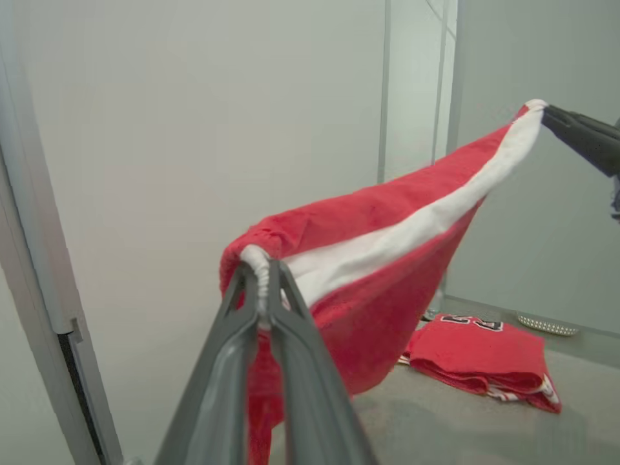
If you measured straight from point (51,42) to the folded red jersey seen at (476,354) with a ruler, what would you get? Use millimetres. about 599 millimetres
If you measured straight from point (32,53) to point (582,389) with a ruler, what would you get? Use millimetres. about 763 millimetres
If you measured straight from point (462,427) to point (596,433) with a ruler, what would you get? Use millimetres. about 154 millimetres
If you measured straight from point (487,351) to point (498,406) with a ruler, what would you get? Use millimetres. about 68 millimetres
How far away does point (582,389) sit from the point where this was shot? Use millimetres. about 446 millimetres
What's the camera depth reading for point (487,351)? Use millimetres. about 426 millimetres
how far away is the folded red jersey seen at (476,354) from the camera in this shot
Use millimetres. about 421 millimetres
